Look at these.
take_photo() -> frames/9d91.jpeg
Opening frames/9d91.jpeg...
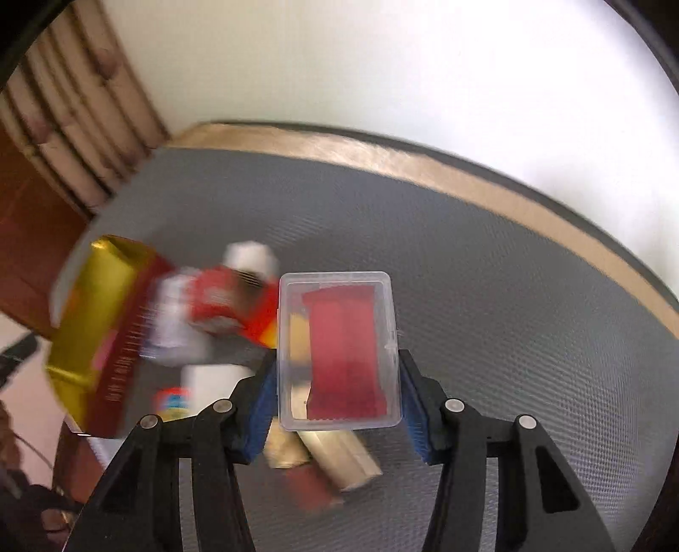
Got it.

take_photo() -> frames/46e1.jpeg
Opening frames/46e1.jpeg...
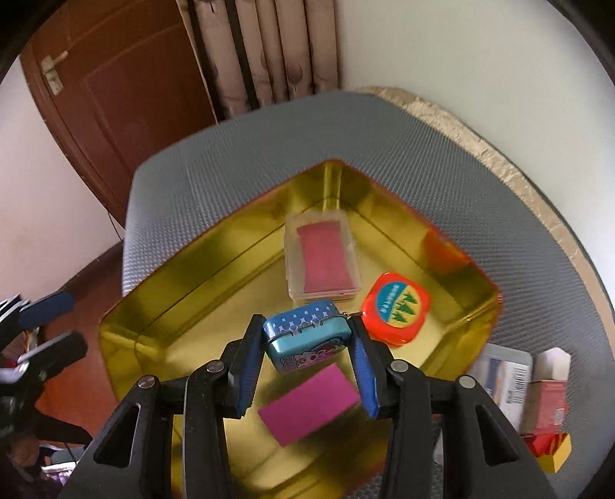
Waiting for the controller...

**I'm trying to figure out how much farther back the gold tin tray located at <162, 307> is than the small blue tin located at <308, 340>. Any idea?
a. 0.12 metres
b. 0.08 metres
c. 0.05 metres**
c

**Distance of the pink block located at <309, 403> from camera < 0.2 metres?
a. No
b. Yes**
b

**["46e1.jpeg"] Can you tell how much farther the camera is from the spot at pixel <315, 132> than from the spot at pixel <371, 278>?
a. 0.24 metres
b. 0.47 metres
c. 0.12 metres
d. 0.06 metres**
c

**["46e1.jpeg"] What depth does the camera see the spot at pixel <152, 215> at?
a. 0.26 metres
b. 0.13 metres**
a

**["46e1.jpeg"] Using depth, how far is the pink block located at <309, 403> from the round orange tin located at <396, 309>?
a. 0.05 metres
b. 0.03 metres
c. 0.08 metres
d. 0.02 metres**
c

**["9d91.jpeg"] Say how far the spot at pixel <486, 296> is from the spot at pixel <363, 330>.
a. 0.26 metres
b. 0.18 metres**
b

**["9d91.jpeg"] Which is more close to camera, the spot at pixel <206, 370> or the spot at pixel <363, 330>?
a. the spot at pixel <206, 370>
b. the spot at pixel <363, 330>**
b

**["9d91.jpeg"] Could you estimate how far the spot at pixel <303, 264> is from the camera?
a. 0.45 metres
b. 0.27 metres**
b

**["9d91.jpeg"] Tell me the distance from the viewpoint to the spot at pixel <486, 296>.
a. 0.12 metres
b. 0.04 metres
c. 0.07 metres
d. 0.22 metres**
d

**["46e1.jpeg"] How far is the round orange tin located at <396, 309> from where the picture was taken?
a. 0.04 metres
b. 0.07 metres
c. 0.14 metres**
c

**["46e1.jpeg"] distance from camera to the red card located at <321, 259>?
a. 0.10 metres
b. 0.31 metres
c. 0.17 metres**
c

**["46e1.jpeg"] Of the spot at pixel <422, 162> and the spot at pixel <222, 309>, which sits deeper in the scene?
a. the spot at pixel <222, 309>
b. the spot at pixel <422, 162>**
b

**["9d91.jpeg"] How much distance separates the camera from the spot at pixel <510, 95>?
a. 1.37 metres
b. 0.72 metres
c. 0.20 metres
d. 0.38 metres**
c

